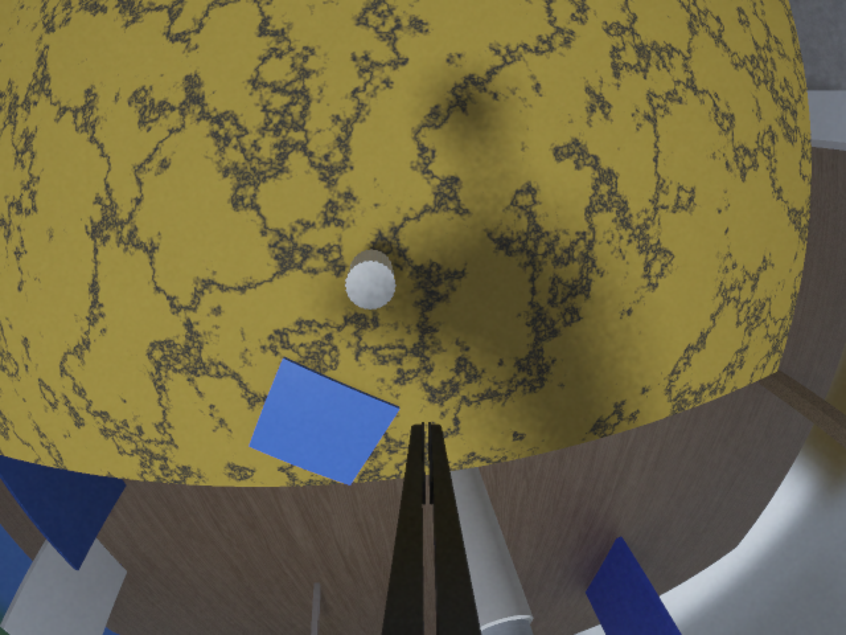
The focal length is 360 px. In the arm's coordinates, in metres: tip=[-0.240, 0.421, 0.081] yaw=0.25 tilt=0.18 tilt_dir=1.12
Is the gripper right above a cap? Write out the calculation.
Cap: pixel (370, 279)
Going straight down, the gripper lands at: (400, 314)
Error right in the image ≈ -0.014 m
Error up in the image ≈ 0.028 m
Image right, in the arm's axes = (cos(yaw), sin(yaw)) = (cos(0.25), sin(0.25)) = (0.969, 0.247)
Image up, in the arm's axes = (-sin(yaw), cos(yaw)) = (-0.247, 0.969)
Move = error right × image right + error up × image up = -0.014 × (0.969, 0.247) + 0.028 × (-0.247, 0.969) = (-0.020, 0.024) m
Target = tip + move = (-0.240, 0.421) + (-0.020, 0.024) = (-0.260, 0.445) m
Length of the move = √((-0.020)² + 0.024²) = 0.031 m
Lined up (within 0.02 m)? 0.031 ≥ 0.02, so no
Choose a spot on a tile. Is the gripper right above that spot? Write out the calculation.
Tile: pixel (320, 422)
Going straight down, the gripper lands at: (400, 314)
Error right in the image ≈ -0.052 m
Error up in the image ≈ -0.068 m
Image right, in the arm's axes = (cos(yaw), sin(yaw)) = (cos(0.25), sin(0.25)) = (0.969, 0.247)
Image up, in the arm's axes = (-sin(yaw), cos(yaw)) = (-0.247, 0.969)
Move = error right × image right + error up × image up = -0.052 × (0.969, 0.247) + (-0.068) × (-0.247, 0.969) = (-0.034, -0.079) m
Target = tip + move = (-0.240, 0.421) + (-0.034, -0.079) = (-0.274, 0.342) m
Length of the move = √((-0.034)² + (-0.079)²) = 0.086 m
Lined up (within 0.02 m)? 0.086 ≥ 0.02, so no
